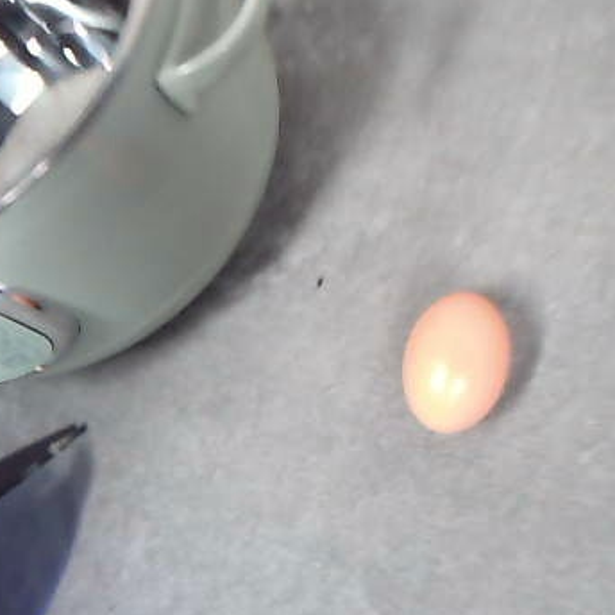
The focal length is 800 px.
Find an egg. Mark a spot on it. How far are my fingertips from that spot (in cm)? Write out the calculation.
Where the fingertips would meet: pixel (387, 445), depth ≈ 13.4 cm
Egg: pixel (458, 347), depth ≈ 31.9 cm
Ahead = object depth - fingertip depth = 31.9 - 13.4 = 18.5 cm
Right of the fingertips ≈ 2.8 cm
Down from the fingertips ≈ -0.3 cm
Total distance = √(ahead² + right² + down²) = √(18.5² + 2.8² + (-0.3)²) = 18.7 cm
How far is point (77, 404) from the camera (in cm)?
39.5
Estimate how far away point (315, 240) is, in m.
0.394
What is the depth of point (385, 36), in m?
0.425
